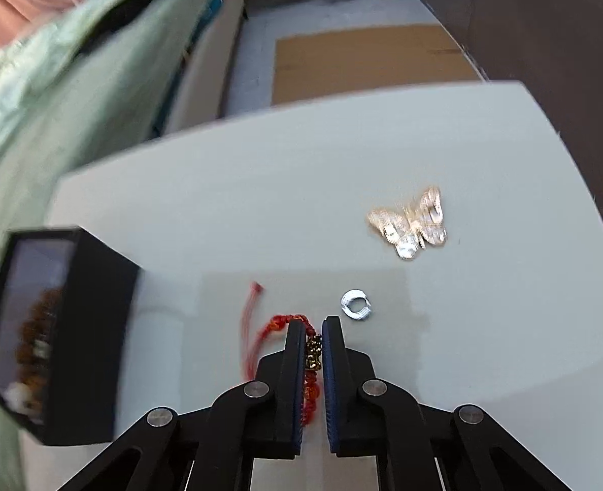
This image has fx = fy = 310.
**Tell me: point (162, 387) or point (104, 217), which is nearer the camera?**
Point (162, 387) is closer to the camera.

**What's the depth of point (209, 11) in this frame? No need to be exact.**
It's about 710 millimetres away.

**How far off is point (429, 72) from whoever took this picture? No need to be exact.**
Estimated at 803 millimetres.

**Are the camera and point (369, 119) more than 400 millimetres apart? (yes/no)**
no

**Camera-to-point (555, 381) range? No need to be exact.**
Maybe 103 millimetres.

